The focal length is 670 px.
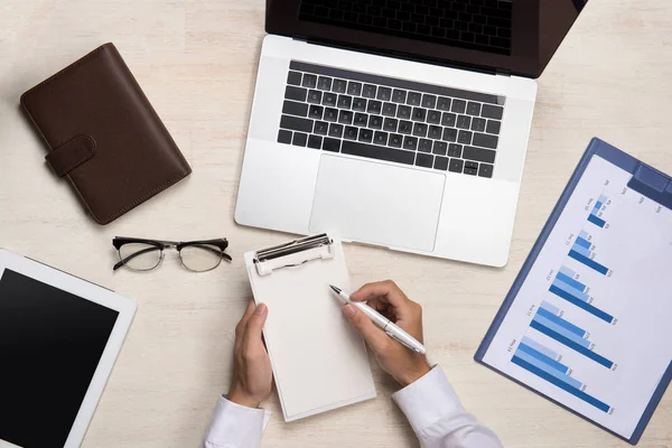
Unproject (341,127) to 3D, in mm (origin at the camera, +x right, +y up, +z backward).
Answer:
(8, 152, -1058)

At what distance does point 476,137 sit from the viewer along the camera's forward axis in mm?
1062

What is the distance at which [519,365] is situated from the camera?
1.09 meters

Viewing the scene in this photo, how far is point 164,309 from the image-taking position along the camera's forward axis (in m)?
1.06

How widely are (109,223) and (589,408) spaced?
0.82 meters

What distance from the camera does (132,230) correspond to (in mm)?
1066

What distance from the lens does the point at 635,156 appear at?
1.12 metres

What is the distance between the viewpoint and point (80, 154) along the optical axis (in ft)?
3.38

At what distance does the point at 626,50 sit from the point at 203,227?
2.48ft

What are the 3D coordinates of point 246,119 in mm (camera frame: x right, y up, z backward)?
(-144, 169, -1088)

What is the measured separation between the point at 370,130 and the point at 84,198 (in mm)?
454

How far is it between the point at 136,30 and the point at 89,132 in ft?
0.62

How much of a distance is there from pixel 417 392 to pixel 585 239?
37 cm

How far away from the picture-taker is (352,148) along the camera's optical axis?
106cm

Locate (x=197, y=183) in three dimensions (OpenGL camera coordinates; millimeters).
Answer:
(-221, 65, -1078)

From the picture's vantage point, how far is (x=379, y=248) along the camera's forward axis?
3.55 feet

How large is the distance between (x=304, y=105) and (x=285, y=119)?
4 centimetres

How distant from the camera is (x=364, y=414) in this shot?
107cm
